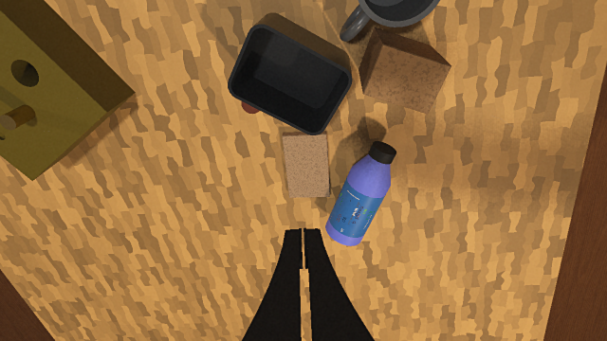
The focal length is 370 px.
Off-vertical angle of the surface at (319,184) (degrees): 90
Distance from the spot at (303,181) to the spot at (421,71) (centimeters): 21.3
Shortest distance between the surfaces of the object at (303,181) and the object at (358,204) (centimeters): 1.0
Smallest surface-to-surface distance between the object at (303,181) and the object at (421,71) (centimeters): 8.2
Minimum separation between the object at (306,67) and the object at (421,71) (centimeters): 1.1
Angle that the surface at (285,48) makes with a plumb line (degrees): 90
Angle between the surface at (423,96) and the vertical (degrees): 90
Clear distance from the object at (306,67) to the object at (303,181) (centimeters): 2.7
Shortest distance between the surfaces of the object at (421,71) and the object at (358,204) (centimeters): 7.0
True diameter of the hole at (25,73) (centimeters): 2.8
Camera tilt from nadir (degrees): 31
